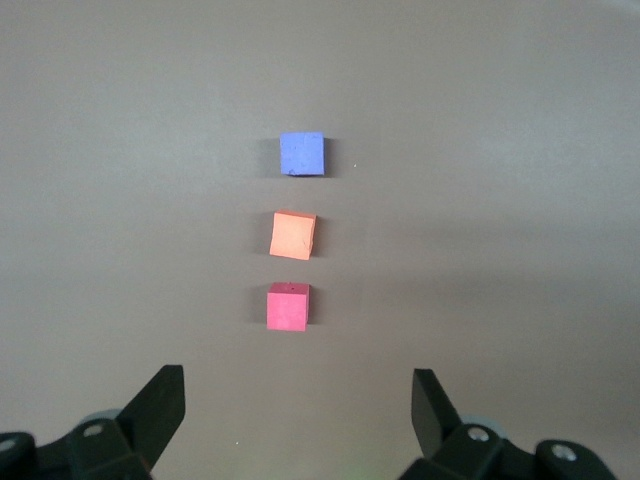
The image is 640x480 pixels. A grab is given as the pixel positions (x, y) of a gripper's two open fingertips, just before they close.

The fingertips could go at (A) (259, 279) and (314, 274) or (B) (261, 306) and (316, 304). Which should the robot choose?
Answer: B

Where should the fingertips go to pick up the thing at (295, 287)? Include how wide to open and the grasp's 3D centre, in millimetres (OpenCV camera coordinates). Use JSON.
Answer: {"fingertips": [[264, 304], [314, 306]], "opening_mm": 80, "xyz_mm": [-54, 98, 622]}

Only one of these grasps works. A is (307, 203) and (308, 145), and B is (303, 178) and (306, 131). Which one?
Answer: B

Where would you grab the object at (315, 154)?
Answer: [[277, 155], [331, 154]]

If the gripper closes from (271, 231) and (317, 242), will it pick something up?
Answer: Yes

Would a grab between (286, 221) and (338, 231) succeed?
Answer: No

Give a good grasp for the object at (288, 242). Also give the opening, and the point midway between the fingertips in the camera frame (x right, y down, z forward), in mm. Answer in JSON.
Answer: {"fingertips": [[269, 230], [320, 237]], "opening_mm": 80, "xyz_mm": [-44, -16, 608]}

